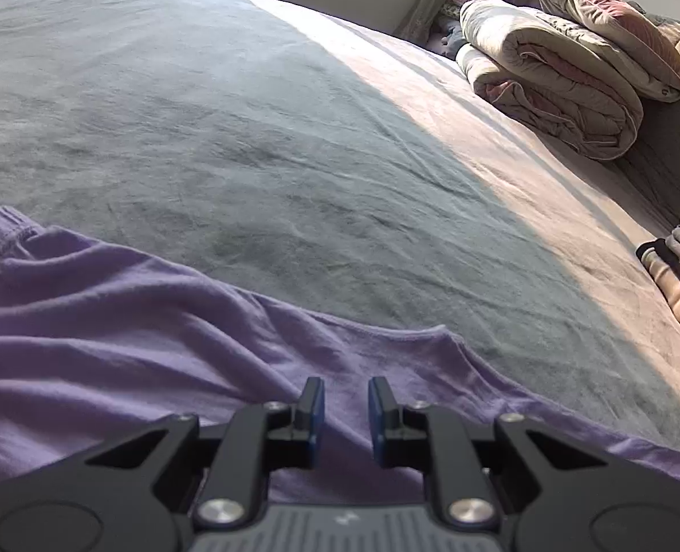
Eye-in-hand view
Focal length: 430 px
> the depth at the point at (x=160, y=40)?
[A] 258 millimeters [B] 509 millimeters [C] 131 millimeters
B
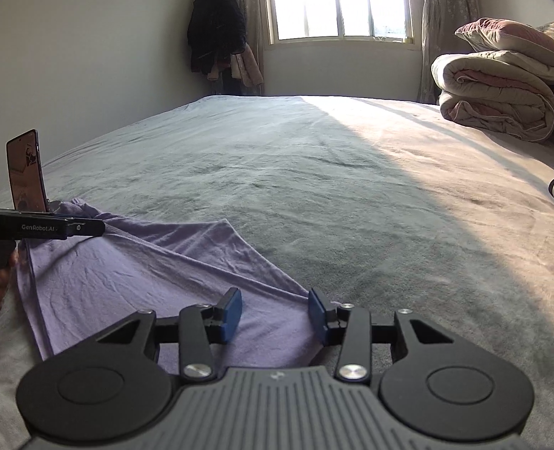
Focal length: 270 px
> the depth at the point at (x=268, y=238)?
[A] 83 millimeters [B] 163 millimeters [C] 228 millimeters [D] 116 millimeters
C
